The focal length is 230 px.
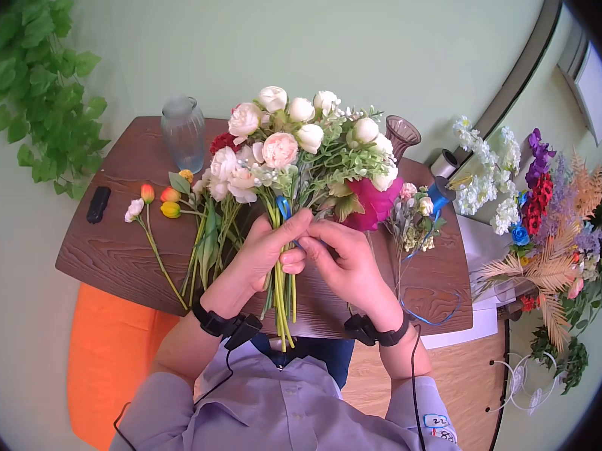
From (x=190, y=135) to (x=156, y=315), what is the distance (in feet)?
2.134

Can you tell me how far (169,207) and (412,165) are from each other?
0.826 meters

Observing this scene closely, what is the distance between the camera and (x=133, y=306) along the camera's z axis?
2.032ft

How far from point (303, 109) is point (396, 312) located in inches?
10.97

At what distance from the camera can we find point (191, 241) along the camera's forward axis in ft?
1.480

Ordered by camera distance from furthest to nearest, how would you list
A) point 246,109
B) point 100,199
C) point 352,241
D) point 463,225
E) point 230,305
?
1. point 463,225
2. point 100,199
3. point 230,305
4. point 352,241
5. point 246,109

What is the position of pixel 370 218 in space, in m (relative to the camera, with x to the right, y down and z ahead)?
(0.097, -0.010, 0.315)

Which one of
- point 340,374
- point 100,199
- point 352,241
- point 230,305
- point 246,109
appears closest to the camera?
point 246,109

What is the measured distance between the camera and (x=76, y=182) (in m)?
0.478

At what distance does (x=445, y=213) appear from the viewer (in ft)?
2.203

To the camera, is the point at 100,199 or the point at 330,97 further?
the point at 100,199

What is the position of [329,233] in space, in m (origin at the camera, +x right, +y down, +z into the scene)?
(0.033, 0.010, 0.270)

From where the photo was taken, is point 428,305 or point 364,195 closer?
point 364,195

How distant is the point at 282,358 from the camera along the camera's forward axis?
0.500 meters

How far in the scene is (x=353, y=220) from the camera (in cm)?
34.6

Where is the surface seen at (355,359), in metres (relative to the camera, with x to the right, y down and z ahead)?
(0.313, 0.741, 1.102)

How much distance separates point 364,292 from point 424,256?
395mm

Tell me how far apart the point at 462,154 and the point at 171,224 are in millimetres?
1029

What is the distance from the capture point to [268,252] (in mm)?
284

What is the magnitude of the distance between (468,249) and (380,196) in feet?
2.932

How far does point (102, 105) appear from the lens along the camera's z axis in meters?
0.424

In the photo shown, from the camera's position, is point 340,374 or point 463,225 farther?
point 463,225

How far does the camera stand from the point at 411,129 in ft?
1.592
